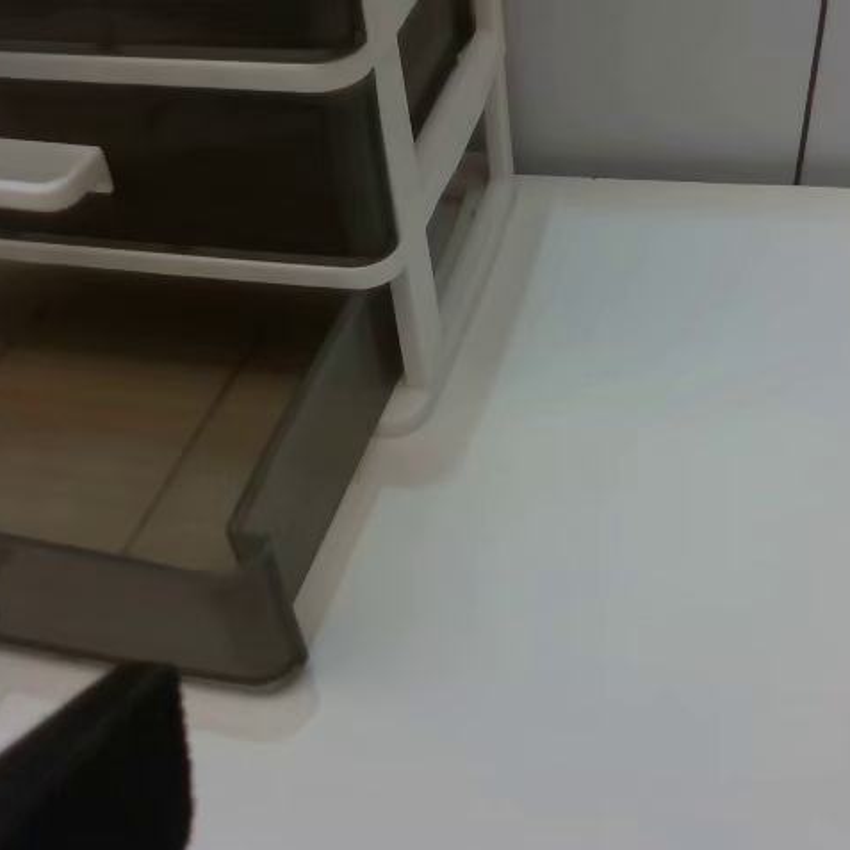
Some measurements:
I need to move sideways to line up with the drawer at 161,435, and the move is 15.3 cm left.
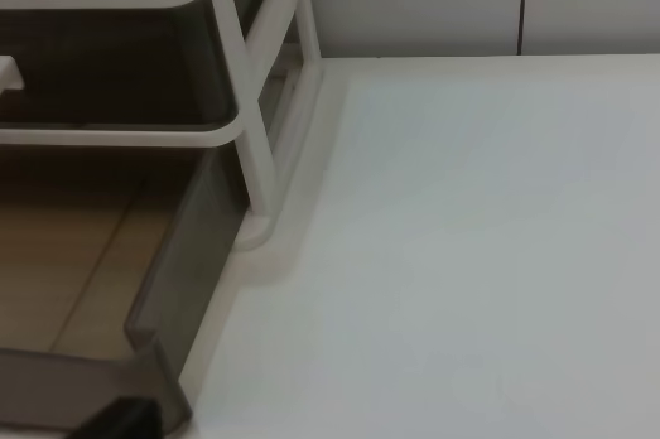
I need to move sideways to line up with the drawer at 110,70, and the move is 14.6 cm left.
